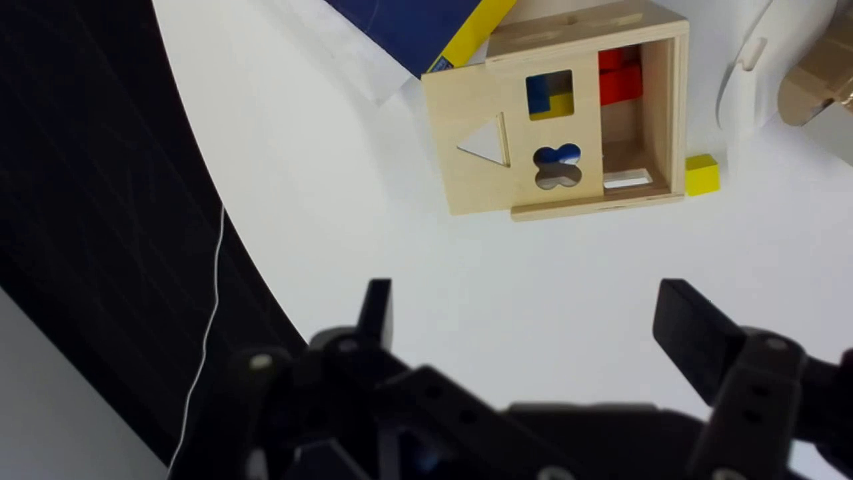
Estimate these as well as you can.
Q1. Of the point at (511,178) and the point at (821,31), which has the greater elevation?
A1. point at (511,178)

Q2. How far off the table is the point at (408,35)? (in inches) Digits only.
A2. 1.8

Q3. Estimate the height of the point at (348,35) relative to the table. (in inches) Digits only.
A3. 1.7

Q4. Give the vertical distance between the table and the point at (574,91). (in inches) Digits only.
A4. 4.9

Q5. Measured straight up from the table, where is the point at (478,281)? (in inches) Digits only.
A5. 0.0

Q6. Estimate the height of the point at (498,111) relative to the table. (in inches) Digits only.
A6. 4.8

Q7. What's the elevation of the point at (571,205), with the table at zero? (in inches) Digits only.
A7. 5.0

